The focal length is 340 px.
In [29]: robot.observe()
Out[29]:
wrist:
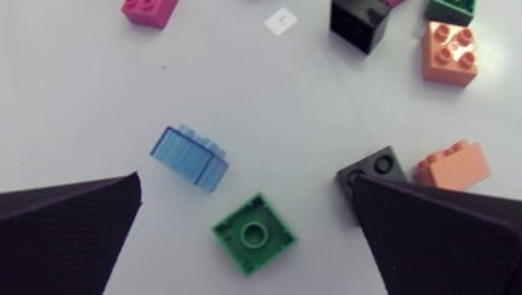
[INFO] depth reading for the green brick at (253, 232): 17.2 cm
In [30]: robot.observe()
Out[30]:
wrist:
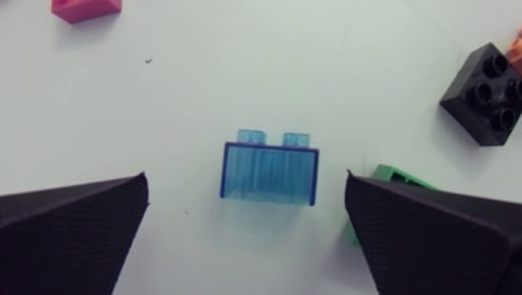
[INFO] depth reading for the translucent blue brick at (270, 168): 11.1 cm
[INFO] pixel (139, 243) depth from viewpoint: 14.7 cm
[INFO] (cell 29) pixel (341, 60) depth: 20.2 cm
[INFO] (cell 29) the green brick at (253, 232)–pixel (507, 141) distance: 16.4 cm
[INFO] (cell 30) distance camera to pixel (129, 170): 14.7 cm
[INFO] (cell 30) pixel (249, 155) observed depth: 11.1 cm
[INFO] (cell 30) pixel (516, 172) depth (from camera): 13.3 cm
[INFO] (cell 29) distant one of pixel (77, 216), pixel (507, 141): Pixel (507, 141)
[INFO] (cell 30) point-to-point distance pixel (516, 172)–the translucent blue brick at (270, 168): 12.5 cm
